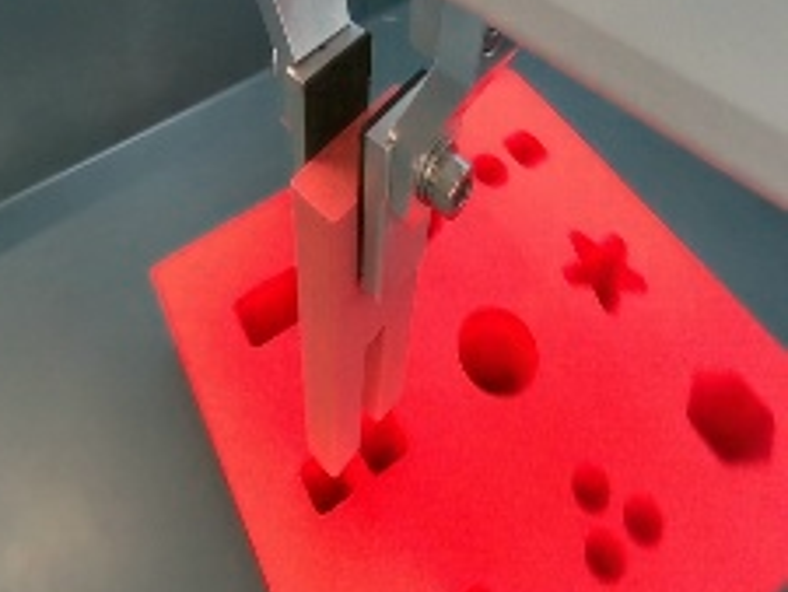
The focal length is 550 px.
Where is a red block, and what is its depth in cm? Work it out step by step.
Position in the image: (576, 499)
Endpoints: (254, 544), (774, 344)
Apparent size = √((774 − 254)² + (544 − 344)²) = 557 px
True size ≈ 23.1 cm
Depth = focal length × true size / apparent size = 550 × 23.1 / 557 = 22.8 cm
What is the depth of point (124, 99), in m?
0.368
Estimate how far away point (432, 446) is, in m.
0.220
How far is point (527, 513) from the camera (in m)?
0.207
